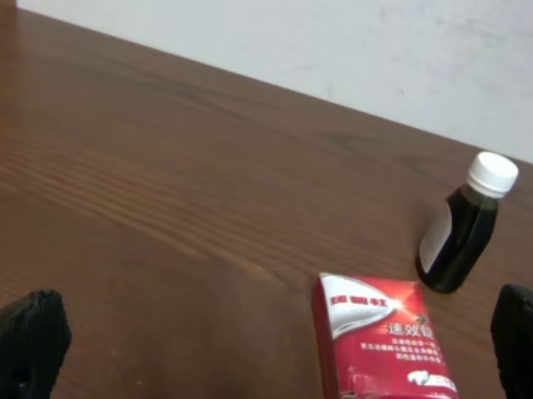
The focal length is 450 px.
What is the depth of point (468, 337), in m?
0.32
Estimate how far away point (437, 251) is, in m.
0.34
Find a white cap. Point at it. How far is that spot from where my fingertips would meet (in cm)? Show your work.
Where the fingertips would meet: pixel (265, 310), depth ≈ 9.5 cm
White cap: pixel (492, 170), depth ≈ 30.8 cm
Ahead = object depth − fingertip depth = 30.8 − 9.5 = 21.3 cm
Right of the fingertips ≈ 15.4 cm
Down from the fingertips ≈ -2.1 cm
Distance = √(ahead² + right² + down²) = √(21.3² + 15.4² + (-2.1)²) = 26.4 cm
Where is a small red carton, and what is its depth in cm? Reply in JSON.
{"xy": [379, 344], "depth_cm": 25.4}
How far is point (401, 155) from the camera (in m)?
0.53
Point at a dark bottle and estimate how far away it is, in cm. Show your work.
Location: (461, 228)
Edge pixels: (427, 284), (506, 158)
Size in the image = √((506 − 427)² + (284 − 158)²) = 149 px
True size ≈ 11.5 cm
Depth = focal length × true size / size in the image = 450 × 11.5 / 149 = 34.7 cm
